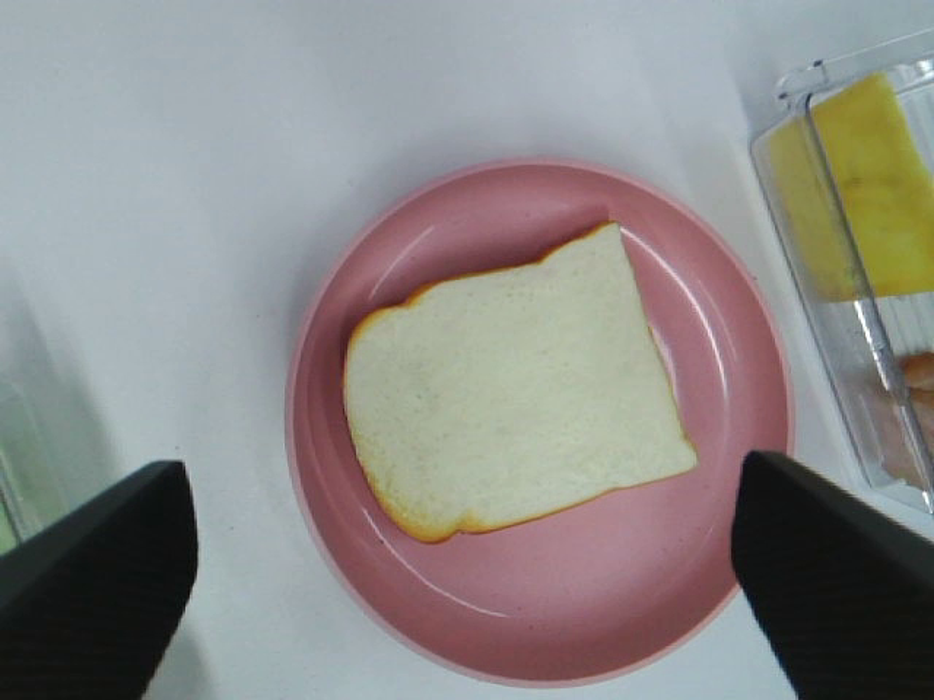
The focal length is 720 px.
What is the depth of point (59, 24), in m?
0.295
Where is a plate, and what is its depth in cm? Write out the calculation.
Position in the image: (578, 594)
Edges: (443, 661), (624, 177)
Size in the image = √((624 − 443)² + (661 − 177)²) = 517 px
Actual size ≈ 20.4 cm
Depth = focal length × actual size / size in the image = 720 × 20.4 / 517 = 28.4 cm
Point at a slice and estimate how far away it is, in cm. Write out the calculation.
Position in the image: (507, 394)
Edges: (355, 444), (653, 345)
Size in the image = √((653 − 355)² + (444 − 345)²) = 314 px
Actual size ≈ 12.7 cm
Depth = focal length × actual size / size in the image = 720 × 12.7 / 314 = 29.1 cm
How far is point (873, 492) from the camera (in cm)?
34.2
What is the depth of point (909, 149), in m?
0.253
